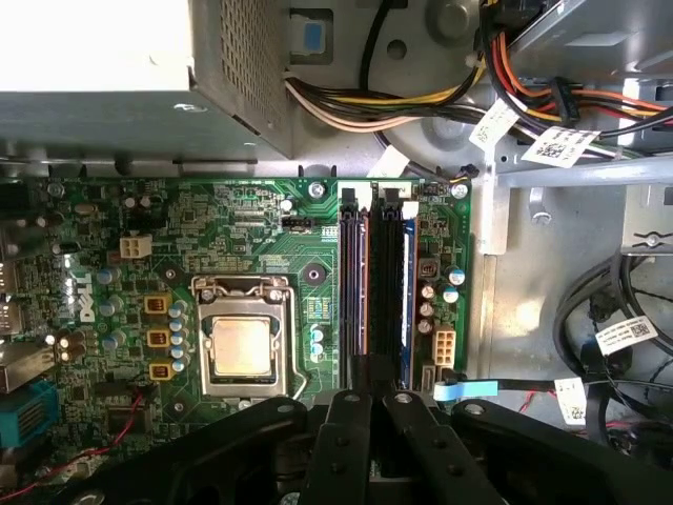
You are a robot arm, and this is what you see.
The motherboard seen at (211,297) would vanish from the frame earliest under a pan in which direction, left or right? right
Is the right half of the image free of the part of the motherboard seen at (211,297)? yes
